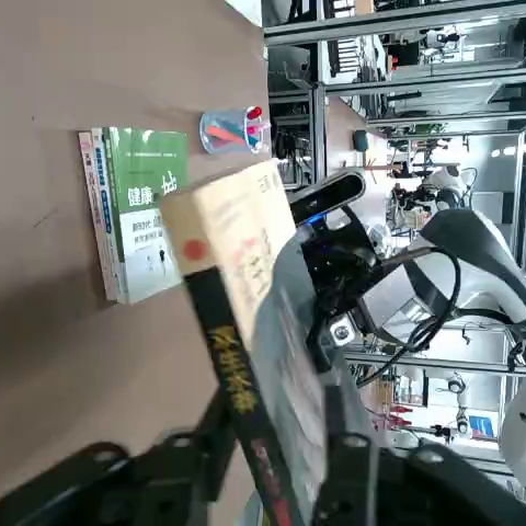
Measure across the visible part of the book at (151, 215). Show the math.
Real size ≈ 23.6 cm
Edge pixels: (139, 128), (163, 290)
Size in pixels = √((163 - 139)² + (290 - 128)²) = 164 px
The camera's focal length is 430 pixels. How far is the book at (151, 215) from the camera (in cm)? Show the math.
Depth = focal length × real size / size in pixels = 430 × 23.6 / 164 = 61.9 cm
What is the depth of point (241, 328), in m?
0.126
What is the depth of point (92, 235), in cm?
57.1
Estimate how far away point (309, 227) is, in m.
0.345
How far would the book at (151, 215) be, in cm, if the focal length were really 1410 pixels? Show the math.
Depth = focal length × real size / size in pixels = 1410 × 23.6 / 164 = 202.9 cm
